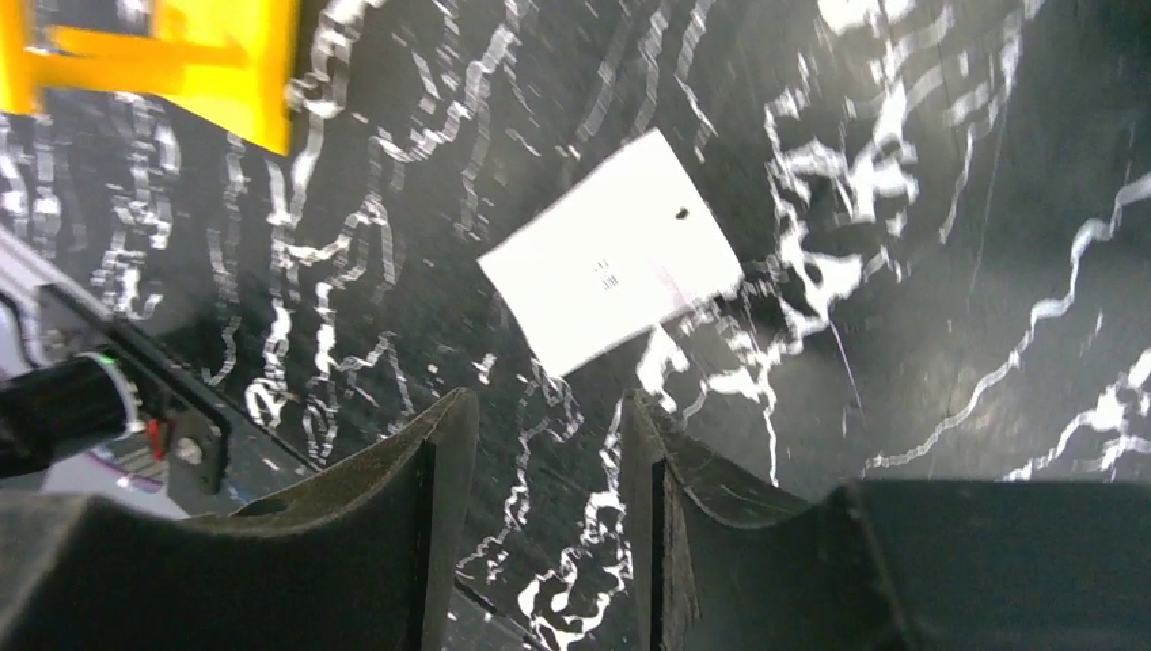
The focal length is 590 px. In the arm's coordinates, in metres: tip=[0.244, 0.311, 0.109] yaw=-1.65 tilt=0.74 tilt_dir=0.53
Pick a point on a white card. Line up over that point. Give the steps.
White card: pixel (620, 258)
Spot straight below the gripper: (662, 317)
Error right in the image: about -0.017 m
Error up in the image: about 0.022 m
Image right, in the arm's axes = (cos(yaw), sin(yaw)) = (cos(-1.65), sin(-1.65)) = (-0.079, -0.997)
Image up, in the arm's axes = (-sin(yaw), cos(yaw)) = (0.997, -0.079)
Move = error right * image right + error up * image up = -0.017 * (-0.079, -0.997) + 0.022 * (0.997, -0.079) = (0.023, 0.015) m
New position = tip + move = (0.244, 0.311) + (0.023, 0.015) = (0.267, 0.326) m
Length of the move = sqrt(0.023^2 + 0.015^2) = 0.027 m
Lined up before moving (within 0.02 m)? 0.027 >= 0.02, so no
